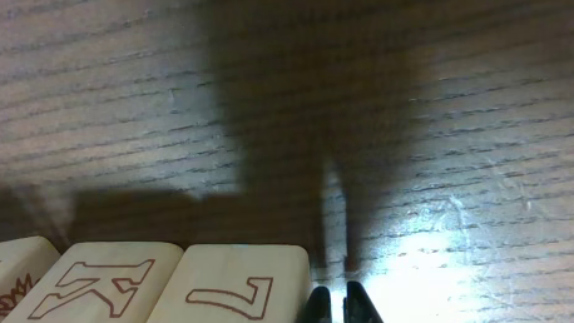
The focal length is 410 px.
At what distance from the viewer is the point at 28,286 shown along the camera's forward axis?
0.333 ft

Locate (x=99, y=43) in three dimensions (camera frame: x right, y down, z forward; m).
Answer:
(-0.035, -0.022, 0.080)

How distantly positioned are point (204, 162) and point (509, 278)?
0.076m

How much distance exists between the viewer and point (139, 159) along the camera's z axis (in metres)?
0.092

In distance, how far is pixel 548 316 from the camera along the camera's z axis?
0.312ft

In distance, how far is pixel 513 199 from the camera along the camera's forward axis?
8.2cm

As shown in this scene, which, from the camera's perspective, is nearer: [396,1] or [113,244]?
[396,1]

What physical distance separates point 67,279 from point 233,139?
0.166 ft

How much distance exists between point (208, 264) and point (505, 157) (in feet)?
0.223

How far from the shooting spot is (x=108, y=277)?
94 mm

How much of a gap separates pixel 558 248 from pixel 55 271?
0.116 m

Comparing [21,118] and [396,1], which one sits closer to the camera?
[396,1]

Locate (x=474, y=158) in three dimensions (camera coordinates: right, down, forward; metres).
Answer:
(0.038, -0.001, 0.079)

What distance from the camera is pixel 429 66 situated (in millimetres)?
72

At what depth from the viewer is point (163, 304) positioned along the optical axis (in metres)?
0.086

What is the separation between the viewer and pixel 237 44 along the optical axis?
7.6 cm

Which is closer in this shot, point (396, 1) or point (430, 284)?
point (396, 1)

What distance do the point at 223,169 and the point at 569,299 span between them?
88 millimetres

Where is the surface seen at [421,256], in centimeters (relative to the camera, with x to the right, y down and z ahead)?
(3.2, 2.2, 9.2)

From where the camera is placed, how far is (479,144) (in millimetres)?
77

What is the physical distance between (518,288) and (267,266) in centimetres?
6.1
